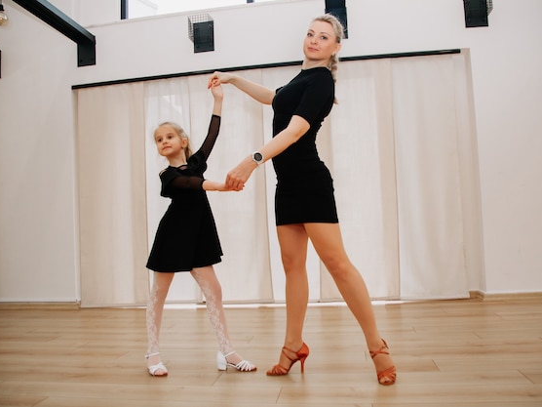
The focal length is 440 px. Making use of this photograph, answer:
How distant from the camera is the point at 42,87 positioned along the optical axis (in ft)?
14.0

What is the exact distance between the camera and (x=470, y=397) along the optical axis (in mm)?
1483

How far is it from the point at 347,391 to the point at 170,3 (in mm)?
4102

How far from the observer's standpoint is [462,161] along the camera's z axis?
3753 mm

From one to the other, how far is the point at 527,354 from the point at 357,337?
0.86 m

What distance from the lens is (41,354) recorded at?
240 centimetres

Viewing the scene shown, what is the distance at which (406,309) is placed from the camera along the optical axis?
3299mm

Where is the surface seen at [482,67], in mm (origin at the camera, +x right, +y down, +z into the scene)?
(1786, -1146, 3671)

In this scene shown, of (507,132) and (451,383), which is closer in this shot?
(451,383)

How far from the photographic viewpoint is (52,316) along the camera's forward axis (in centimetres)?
371

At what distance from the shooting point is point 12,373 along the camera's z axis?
204 cm

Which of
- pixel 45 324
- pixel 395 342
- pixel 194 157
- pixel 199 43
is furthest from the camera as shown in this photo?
pixel 199 43

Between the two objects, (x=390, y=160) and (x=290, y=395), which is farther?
(x=390, y=160)

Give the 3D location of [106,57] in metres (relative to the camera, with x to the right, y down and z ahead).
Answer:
(-1.56, -1.39, 4.17)

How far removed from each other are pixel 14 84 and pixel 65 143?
0.84 metres

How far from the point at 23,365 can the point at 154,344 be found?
0.73 meters

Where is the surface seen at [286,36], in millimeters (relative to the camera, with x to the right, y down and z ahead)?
(136, -1487, 3895)

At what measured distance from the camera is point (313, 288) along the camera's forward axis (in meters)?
3.77

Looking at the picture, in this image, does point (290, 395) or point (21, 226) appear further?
point (21, 226)

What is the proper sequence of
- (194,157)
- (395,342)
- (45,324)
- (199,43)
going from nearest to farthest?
(194,157)
(395,342)
(45,324)
(199,43)

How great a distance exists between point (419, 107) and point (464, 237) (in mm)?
1170

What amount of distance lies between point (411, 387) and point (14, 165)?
13.7 ft

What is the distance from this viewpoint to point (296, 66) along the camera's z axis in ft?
12.7
